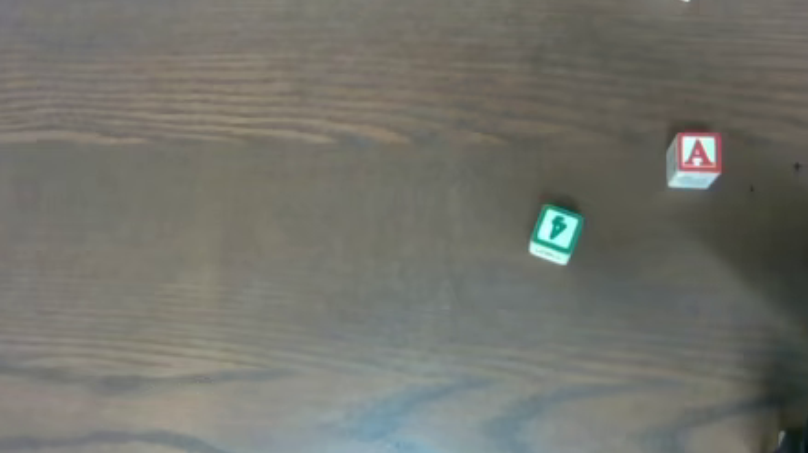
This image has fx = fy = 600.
(1) Find the true width of the block at (562, 223).
Solution: Around 3 centimetres, I'd say.
(2) Range to the block at (562, 223)?
Solution: The block at (562, 223) sits about 41 centimetres away.
